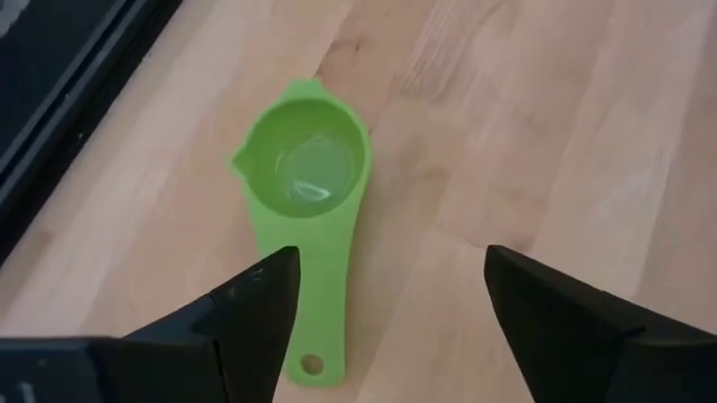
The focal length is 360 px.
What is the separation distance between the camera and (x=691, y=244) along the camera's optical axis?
0.517 feet

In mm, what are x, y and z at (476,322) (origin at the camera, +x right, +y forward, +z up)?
(51, 159, -52)

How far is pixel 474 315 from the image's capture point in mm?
160

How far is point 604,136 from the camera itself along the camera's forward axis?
177 millimetres

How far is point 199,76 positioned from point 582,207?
22.2cm

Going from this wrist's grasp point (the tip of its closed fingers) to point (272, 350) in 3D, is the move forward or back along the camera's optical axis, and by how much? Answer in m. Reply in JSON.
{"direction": "back", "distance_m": 0.027}

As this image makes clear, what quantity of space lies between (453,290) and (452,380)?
37 mm

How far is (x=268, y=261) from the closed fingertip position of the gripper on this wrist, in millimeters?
38

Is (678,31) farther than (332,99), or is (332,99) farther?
(678,31)

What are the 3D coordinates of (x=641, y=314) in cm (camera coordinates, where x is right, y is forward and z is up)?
(5.1, 6.5, -2.0)

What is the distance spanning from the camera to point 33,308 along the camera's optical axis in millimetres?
186

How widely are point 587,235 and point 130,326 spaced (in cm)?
22.2

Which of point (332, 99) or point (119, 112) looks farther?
point (119, 112)

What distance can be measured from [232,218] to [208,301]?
12.4cm

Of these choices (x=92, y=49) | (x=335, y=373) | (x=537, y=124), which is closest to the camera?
(x=335, y=373)

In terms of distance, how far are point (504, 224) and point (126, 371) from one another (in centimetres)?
16.1

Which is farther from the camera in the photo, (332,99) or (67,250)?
(67,250)

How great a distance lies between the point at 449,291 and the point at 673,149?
0.127m

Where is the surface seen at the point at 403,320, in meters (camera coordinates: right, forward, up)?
(0.019, 0.163, -0.052)

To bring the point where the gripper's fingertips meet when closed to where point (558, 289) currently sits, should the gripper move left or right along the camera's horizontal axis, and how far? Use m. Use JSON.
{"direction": "right", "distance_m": 0.031}

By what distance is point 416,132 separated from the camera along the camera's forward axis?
19.0cm

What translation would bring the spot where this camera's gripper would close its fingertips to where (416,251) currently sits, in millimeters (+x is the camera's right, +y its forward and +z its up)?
(16, 62, -3)

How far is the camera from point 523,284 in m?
0.085

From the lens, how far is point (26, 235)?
200 mm

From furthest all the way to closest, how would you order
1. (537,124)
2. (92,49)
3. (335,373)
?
(92,49) → (537,124) → (335,373)

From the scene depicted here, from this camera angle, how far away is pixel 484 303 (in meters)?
0.161

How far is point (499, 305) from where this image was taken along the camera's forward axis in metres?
0.098
